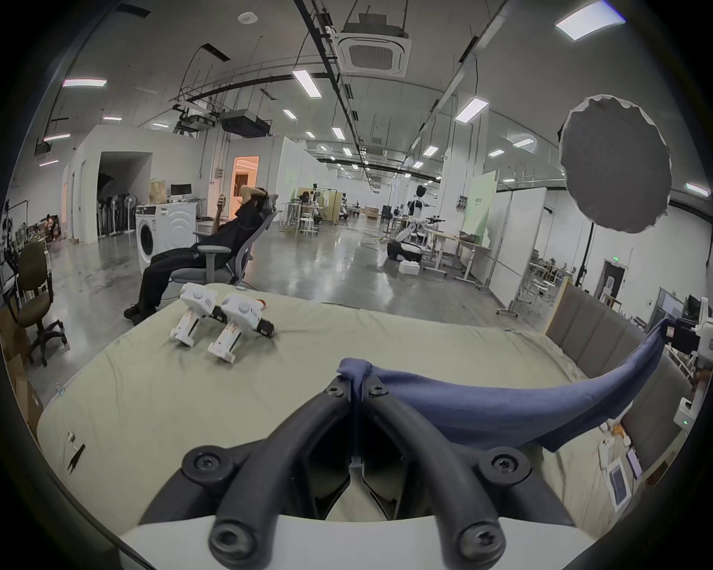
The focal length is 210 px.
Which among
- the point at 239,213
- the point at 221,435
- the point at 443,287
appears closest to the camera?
the point at 221,435

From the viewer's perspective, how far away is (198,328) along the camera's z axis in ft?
1.96

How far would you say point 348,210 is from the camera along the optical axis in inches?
267.88

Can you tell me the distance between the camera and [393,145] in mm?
6597

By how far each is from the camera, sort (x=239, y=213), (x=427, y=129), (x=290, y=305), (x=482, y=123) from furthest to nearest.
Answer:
(x=427, y=129) → (x=482, y=123) → (x=239, y=213) → (x=290, y=305)

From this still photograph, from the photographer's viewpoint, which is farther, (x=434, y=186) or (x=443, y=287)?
(x=434, y=186)

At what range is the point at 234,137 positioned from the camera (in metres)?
5.14

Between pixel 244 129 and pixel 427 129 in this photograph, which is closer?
pixel 244 129

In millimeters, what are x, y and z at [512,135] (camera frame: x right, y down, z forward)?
(4876, -4721, 4236)

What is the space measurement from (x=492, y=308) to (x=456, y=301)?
0.56 m

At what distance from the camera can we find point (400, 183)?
6.40 meters

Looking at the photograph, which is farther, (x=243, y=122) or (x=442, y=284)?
(x=243, y=122)

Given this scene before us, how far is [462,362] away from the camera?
0.68 m

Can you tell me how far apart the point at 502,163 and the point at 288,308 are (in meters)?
7.85

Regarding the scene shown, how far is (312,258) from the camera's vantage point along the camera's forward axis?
3425mm

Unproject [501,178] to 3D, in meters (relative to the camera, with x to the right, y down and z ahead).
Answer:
(4.858, -3.607, 5.367)

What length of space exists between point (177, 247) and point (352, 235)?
185.22 inches

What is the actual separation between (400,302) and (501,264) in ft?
6.35

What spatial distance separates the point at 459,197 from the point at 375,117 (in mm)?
3906

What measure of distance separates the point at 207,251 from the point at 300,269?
175.2 cm

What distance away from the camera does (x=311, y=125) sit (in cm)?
573.4

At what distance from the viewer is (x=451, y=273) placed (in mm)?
3841

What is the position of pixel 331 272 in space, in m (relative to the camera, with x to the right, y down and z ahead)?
(-0.351, -0.189, 2.917)
